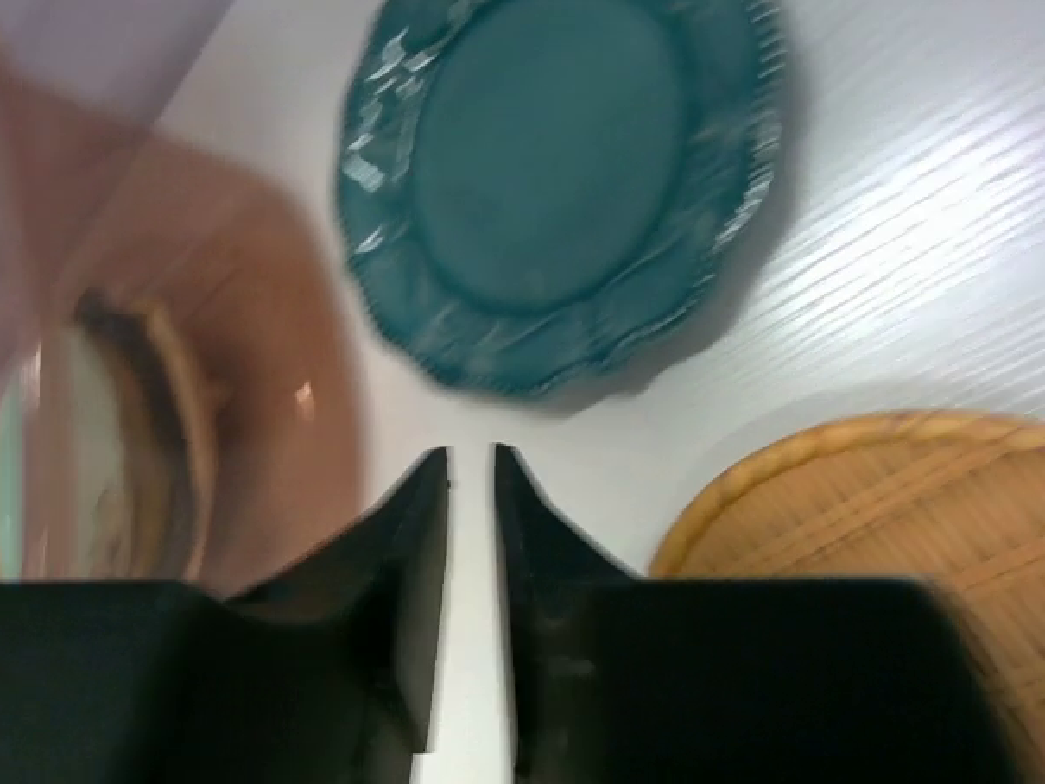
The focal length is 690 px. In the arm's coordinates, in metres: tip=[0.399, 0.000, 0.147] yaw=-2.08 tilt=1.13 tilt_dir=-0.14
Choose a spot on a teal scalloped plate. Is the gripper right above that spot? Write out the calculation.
Teal scalloped plate: pixel (563, 163)
Going straight down, the gripper lands at: (689, 460)
Offset right in the image ≈ -0.041 m
Offset up in the image ≈ 0.119 m
Image right, in the arm's axes = (cos(yaw), sin(yaw)) = (cos(-2.08), sin(-2.08)) = (-0.487, -0.873)
Image up, in the arm's axes = (-sin(yaw), cos(yaw)) = (0.873, -0.487)
Move = offset right · image right + offset up · image up = -0.041 · (-0.487, -0.873) + 0.119 · (0.873, -0.487) = (0.124, -0.022) m
Goal = tip + move = (0.399, 0.000) + (0.124, -0.022) = (0.523, -0.022) m
Length of the move = √(0.124² + (-0.022)²) = 0.126 m
Lined up (within 0.02 m)? 0.126 ≥ 0.02, so no
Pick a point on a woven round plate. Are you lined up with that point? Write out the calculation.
Woven round plate: pixel (880, 525)
Going straight down, the gripper lands at: (689, 460)
Offset right in the image ≈ 0.061 m
Offset up in the image ≈ -0.020 m
Image right, in the arm's axes = (cos(yaw), sin(yaw)) = (cos(-2.08), sin(-2.08)) = (-0.487, -0.873)
Image up, in the arm's axes = (-sin(yaw), cos(yaw)) = (0.873, -0.487)
Move = offset right · image right + offset up · image up = 0.061 · (-0.487, -0.873) + (-0.020) · (0.873, -0.487) = (-0.047, -0.044) m
Goal = tip + move = (0.399, 0.000) + (-0.047, -0.044) = (0.352, -0.044) m
Length of the move = √((-0.047)² + (-0.044)²) = 0.064 m
Lined up (within 0.02 m)? 0.064 ≥ 0.02, so no
